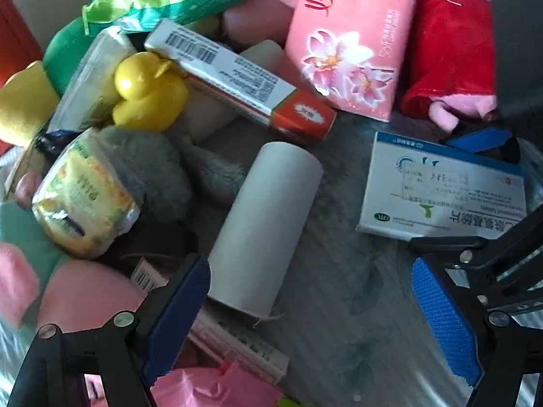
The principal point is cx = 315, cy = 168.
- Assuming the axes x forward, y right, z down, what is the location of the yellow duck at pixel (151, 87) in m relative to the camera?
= 0.158, -0.097, -0.053
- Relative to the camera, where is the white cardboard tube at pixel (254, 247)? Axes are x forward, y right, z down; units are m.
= 0.154, -0.031, 0.038
